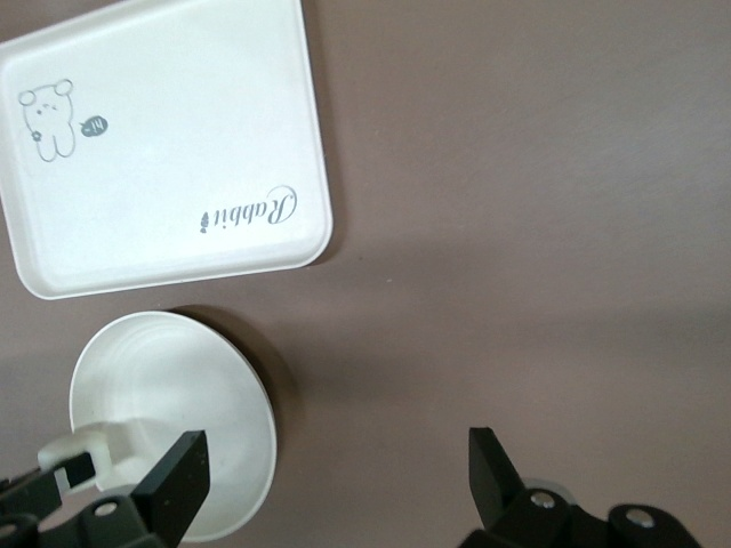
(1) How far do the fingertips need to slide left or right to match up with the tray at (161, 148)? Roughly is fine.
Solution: 154 mm to the left
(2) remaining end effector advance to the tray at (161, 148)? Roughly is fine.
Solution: ~209 mm
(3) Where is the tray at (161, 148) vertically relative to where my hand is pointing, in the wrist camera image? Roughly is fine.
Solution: 139 mm up
